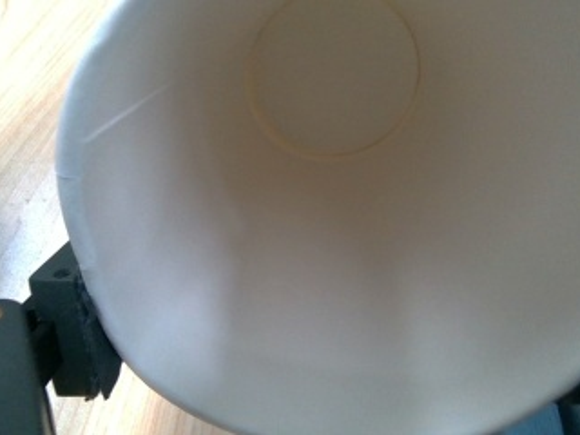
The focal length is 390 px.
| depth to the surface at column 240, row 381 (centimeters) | 8 |
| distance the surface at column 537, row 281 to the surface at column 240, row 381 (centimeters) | 6 |
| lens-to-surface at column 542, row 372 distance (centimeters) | 7 |
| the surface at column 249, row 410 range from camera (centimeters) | 8 |
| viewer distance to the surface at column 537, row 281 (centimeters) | 8 |
